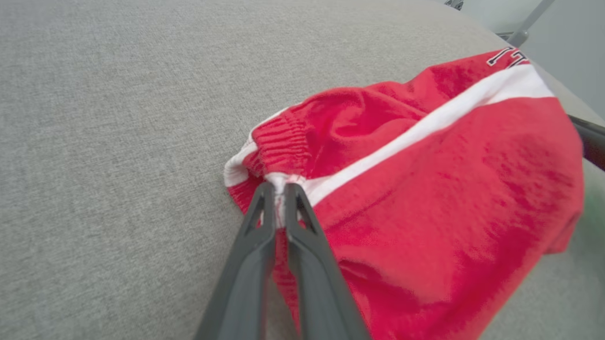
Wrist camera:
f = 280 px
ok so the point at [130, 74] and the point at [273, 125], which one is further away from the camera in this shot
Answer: point at [130, 74]
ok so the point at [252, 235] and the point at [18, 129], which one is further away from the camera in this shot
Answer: point at [18, 129]
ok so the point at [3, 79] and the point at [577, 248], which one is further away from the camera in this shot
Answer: point at [577, 248]
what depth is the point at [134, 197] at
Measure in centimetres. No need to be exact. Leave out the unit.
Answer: 13
